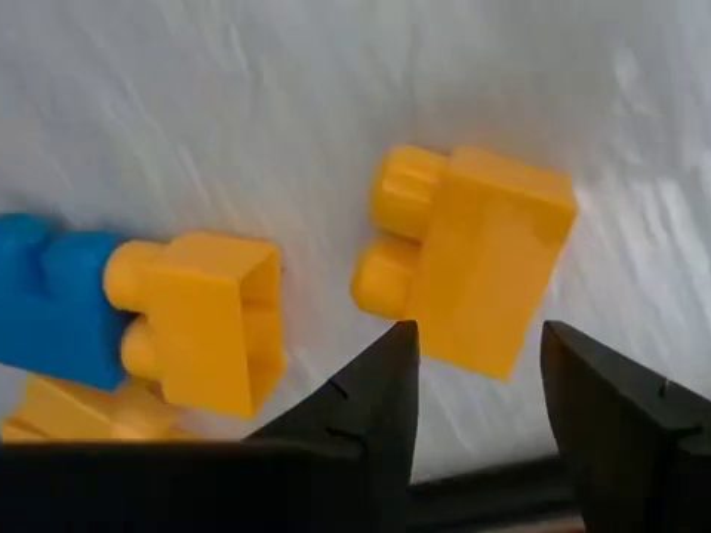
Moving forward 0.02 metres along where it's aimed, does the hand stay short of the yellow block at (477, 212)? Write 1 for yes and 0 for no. 1
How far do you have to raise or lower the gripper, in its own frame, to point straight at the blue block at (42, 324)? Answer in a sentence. The up/down offset of the blue block at (42, 324) from the tool axis, in the gripper's frame, is 0.032 metres down.
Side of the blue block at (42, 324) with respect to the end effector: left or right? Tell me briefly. Left, as far as I can tell.
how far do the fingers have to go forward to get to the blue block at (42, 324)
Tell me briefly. Estimated 0.069 metres.
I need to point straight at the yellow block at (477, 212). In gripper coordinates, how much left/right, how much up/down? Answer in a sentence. Shift 0.004 metres to the right and 0.021 metres up.
